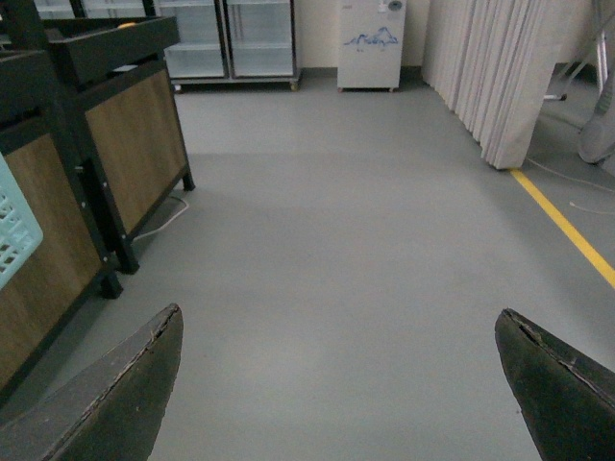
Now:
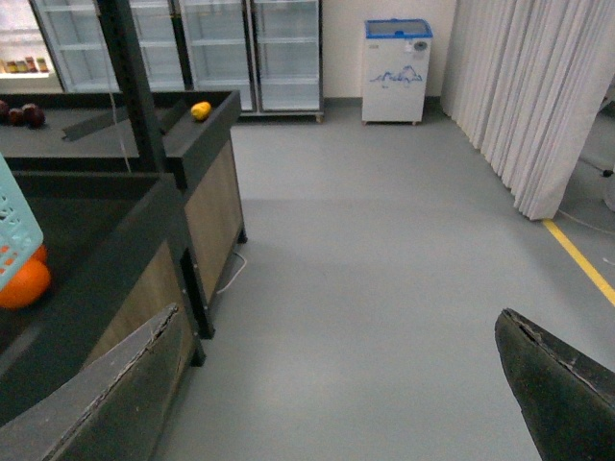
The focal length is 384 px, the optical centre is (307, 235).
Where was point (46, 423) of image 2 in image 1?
on the gripper
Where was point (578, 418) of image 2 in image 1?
on the gripper
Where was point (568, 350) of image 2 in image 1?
on the gripper
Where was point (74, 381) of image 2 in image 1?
on the gripper
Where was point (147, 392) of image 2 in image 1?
on the gripper
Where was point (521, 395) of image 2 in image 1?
on the gripper
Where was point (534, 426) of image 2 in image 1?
on the gripper
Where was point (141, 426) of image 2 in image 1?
on the gripper
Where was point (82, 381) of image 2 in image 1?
on the gripper
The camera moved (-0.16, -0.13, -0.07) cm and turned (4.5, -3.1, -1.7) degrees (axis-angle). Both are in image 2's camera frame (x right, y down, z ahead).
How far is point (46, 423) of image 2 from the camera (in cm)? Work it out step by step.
Same point in image 1: it moves with the camera, so can't triangulate
Estimated depth ≈ 6.1 cm
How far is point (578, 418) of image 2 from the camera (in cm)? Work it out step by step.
Same point in image 1: it moves with the camera, so can't triangulate
Estimated depth ≈ 7.4 cm
